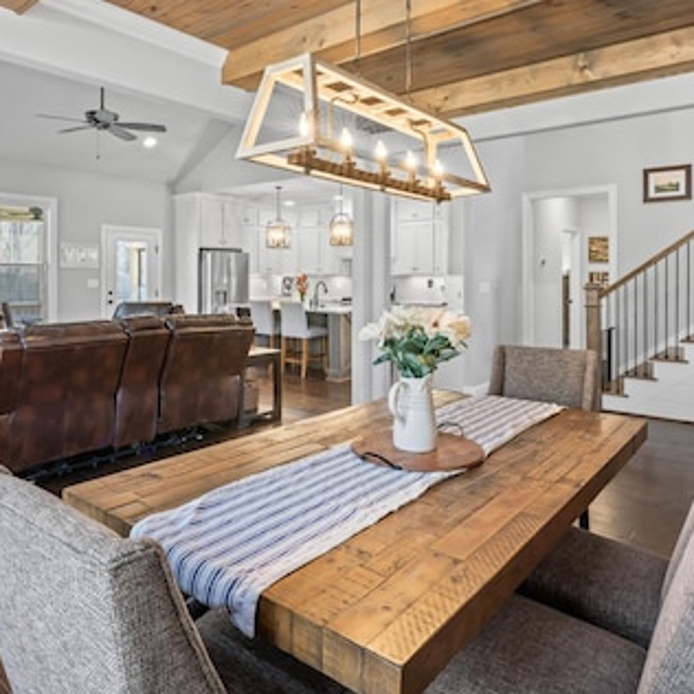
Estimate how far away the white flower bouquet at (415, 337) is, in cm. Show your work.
Edges: (359, 337), (468, 343)
True size: about 33.8 cm
Size in pixels = sqrt((468 - 359)^2 + (343 - 337)^2) = 109 px
Focal length: about 600 px
Distance from the camera = focal length * true size / size in pixels = 600 * 33.8 / 109 = 186.1 cm
